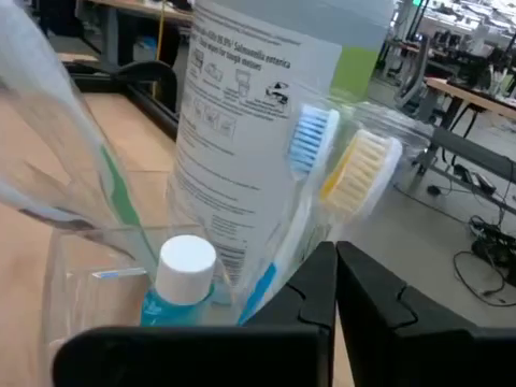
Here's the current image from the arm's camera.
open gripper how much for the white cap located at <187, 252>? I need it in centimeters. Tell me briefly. Roughly 2.1 cm.
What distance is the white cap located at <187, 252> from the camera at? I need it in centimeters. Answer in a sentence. It's 14.1 cm away.
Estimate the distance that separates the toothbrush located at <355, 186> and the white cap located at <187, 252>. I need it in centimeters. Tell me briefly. Roughly 7.3 cm.
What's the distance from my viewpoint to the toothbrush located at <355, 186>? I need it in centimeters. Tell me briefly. Maybe 12.0 cm.
